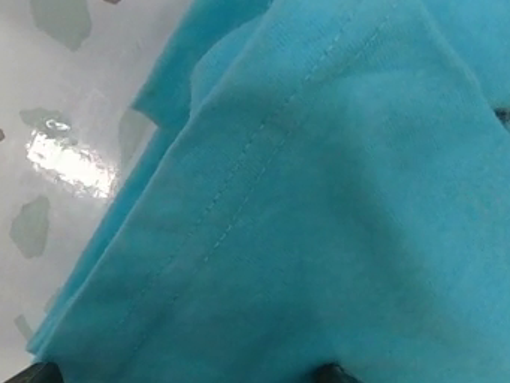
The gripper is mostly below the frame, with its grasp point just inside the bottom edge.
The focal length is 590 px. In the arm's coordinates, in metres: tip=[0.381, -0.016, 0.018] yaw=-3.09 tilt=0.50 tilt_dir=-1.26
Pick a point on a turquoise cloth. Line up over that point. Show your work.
Turquoise cloth: at (410, 177)
Spot straight below the gripper: (189, 368)
Offset right in the image ≈ 0.051 m
Offset up in the image ≈ 0.051 m
Image right, in the arm's axes = (cos(yaw), sin(yaw)) = (cos(-3.09), sin(-3.09)) = (-0.999, -0.052)
Image up, in the arm's axes = (-sin(yaw), cos(yaw)) = (0.052, -0.999)
Move = offset right × image right + offset up × image up = 0.051 × (-0.999, -0.052) + 0.051 × (0.052, -0.999) = (-0.048, -0.054) m
Goal = tip + move = (0.381, -0.016) + (-0.048, -0.054) = (0.333, -0.070) m
Distance to move = √((-0.048)² + (-0.054)²) = 0.072 m
Already lined up (within 0.02 m)? 0.072 ≥ 0.02, so no
